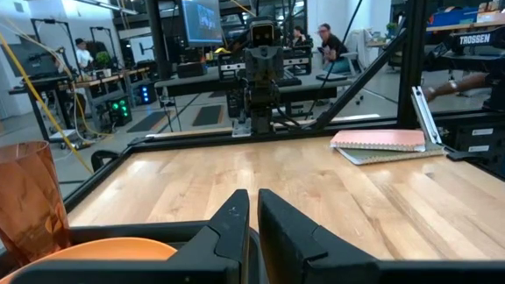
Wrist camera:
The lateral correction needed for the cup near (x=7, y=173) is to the left.
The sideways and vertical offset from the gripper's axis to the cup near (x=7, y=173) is 25.0 centimeters left and 6.5 centimeters down.
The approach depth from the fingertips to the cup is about 18.4 centimeters.
